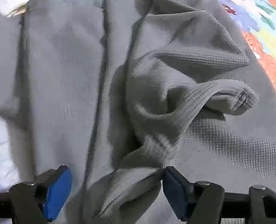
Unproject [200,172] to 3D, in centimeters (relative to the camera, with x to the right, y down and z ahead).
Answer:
(4.5, 4.3, 17.5)

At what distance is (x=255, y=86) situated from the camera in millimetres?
247

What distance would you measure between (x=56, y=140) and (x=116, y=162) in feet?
0.14

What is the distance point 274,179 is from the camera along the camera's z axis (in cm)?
18.9

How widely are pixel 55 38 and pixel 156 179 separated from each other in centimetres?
17.4

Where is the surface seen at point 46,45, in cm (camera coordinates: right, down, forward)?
(-8.6, -6.4, 22.6)

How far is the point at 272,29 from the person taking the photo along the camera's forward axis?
1.615ft

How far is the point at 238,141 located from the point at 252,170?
27 millimetres

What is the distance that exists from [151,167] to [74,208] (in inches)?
2.10

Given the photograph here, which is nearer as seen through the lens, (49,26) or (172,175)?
(172,175)

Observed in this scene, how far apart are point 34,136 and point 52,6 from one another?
0.17 metres

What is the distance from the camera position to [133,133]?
18.9 centimetres

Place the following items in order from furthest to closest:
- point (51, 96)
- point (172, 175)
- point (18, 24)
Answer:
1. point (18, 24)
2. point (51, 96)
3. point (172, 175)

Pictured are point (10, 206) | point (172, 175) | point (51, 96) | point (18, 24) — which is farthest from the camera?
point (18, 24)

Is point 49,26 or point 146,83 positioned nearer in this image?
point 146,83

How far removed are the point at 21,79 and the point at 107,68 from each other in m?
0.08

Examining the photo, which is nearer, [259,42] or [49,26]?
[49,26]

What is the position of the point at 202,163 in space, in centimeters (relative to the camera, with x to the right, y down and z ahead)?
(4.8, 3.7, 18.1)

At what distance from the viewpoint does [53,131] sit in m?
0.17

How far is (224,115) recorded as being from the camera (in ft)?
0.66

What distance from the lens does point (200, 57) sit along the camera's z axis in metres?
0.23

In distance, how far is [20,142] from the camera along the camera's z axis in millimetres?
173

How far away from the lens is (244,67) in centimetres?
25.4
